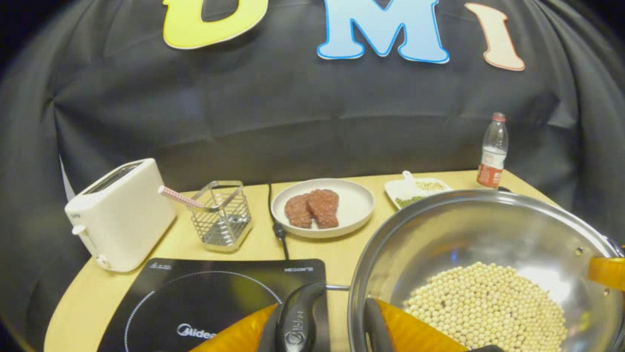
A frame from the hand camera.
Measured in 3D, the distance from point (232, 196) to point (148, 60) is 532 millimeters.
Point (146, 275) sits 267 millimeters from the camera.
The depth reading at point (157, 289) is 241 millimeters.
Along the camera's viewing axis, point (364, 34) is 499 millimeters out.
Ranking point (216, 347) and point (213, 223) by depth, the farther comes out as point (213, 223).
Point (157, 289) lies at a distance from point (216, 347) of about 255 millimeters.
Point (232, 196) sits 388 millimeters from the camera.
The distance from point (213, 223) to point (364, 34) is 602 millimeters.
